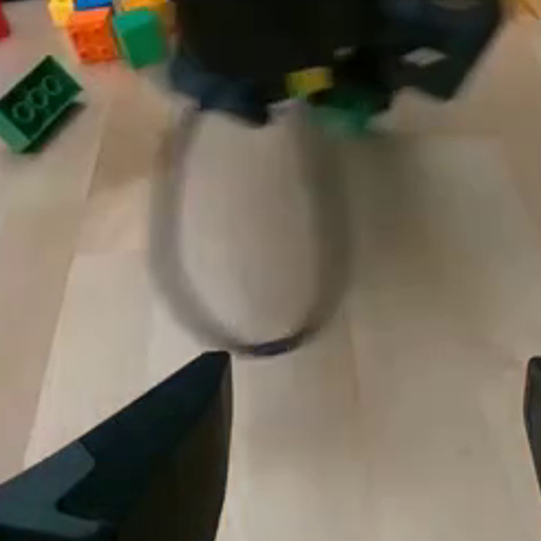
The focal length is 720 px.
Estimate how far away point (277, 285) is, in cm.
34.5
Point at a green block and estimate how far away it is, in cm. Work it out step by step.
Location: (32, 107)
Edges: (15, 87), (52, 124)
Span in the image = sqrt((52 - 15)**2 + (124 - 87)**2) = 52 px
True span ~ 3.3 cm
Depth = focal length * true span / span in the image = 720 * 3.3 / 52 = 45.7 cm
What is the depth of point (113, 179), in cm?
42.7
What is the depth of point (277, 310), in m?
0.334
